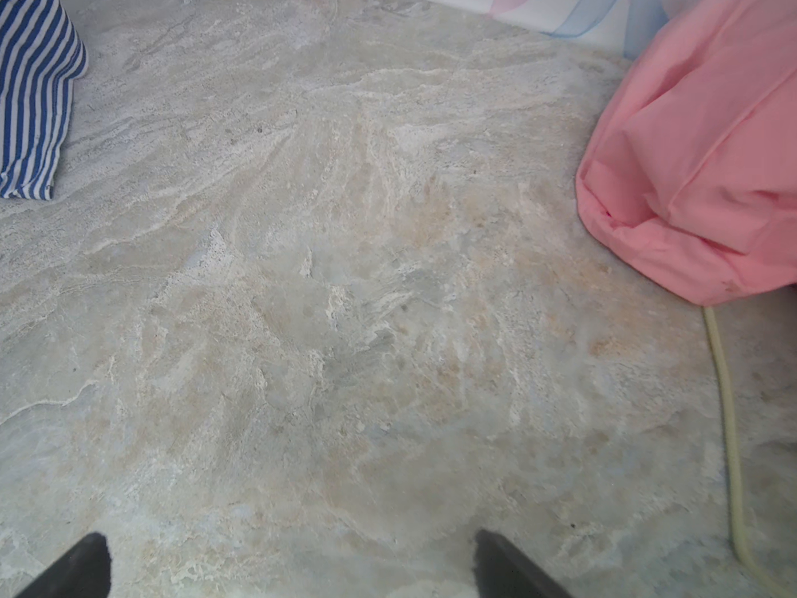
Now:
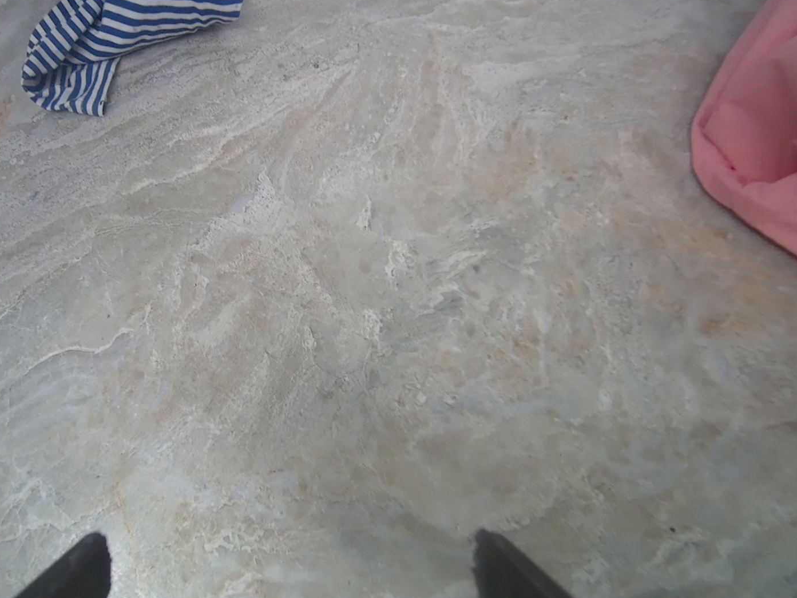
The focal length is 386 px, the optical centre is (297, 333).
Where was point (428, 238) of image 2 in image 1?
[362, 282]
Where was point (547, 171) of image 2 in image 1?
[462, 219]
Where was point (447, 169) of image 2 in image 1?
[377, 220]
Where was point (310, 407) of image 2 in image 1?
[264, 441]
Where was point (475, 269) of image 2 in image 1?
[403, 308]
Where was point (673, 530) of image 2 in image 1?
[573, 526]
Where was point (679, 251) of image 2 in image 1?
[570, 284]
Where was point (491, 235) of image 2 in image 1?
[417, 277]
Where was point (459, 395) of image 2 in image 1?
[394, 422]
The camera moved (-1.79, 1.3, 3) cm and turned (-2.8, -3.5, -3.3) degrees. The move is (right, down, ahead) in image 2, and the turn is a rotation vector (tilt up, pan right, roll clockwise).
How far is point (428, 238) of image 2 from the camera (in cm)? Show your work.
Same point in image 1: (362, 282)
Lens distortion: small
Corrected for the turn = (362, 282) rotated by (2.8, 3.5, 3.3) degrees = (391, 267)
Parallax in x = 391 - 428 = -37 px
Pixels from centre = 391 - 297 = 94 px
Depth = (focal length · move right - pixels from centre · move ahead) / parallax = (386 · (-1.79) - 94 · 3) / (-37) = (-690.94 - 282) / (-37) = -972.94 / (-37) = 26.3 cm
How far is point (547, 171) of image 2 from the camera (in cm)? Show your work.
Same point in image 1: (462, 219)
Lens distortion: small, but non-square pixels can throw off triangulation
Depth by eye ≈ 26.6 cm
